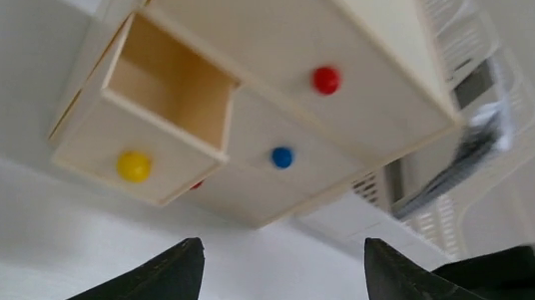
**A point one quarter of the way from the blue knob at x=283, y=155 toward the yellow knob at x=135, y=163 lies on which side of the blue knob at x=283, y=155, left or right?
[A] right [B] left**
[B] left

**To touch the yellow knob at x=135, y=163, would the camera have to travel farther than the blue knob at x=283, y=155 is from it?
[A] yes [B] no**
[B] no

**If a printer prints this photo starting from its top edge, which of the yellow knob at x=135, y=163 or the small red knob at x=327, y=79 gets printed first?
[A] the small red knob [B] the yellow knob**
[A] the small red knob

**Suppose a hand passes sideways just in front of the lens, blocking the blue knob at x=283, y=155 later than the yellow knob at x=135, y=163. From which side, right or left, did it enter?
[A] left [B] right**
[A] left

